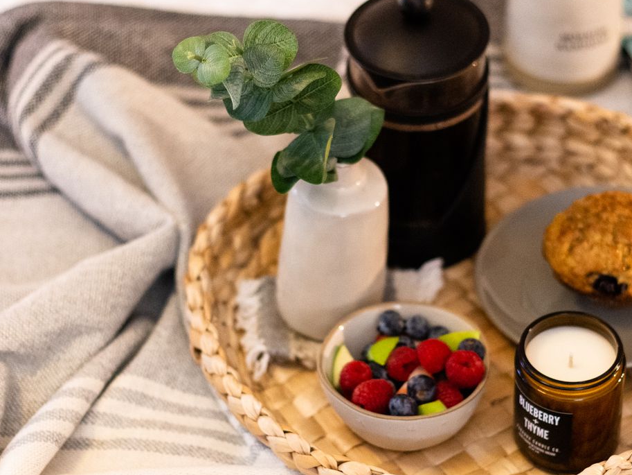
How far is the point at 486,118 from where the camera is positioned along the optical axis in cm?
87

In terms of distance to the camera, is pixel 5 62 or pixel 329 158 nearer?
pixel 329 158

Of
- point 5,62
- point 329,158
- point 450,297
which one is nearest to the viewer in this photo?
point 329,158

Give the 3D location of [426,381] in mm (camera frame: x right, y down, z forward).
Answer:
(70, 92, 766)

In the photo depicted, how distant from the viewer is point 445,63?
0.80 meters

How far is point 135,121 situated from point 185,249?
0.14m

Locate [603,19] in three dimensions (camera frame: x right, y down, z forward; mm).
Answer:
(253, -191, 1044)

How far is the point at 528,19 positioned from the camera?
1.06 meters

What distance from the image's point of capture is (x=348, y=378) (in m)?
0.78

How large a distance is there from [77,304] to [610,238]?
0.38 m

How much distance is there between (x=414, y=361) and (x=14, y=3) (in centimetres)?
66

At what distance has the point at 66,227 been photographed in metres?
1.02

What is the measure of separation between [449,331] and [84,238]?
339 mm

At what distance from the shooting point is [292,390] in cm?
87

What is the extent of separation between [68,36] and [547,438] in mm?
585

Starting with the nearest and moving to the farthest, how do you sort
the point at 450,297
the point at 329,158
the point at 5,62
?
the point at 329,158 < the point at 450,297 < the point at 5,62

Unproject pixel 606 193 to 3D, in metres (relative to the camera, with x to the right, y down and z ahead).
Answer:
(0.21, -0.03, 0.84)

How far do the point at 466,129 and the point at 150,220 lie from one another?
0.87 ft

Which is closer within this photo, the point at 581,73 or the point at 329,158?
the point at 329,158

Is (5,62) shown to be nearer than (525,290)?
No

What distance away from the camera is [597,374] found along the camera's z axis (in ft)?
2.41

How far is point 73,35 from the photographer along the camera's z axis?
1.09 m

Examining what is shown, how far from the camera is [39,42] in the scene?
42.5 inches
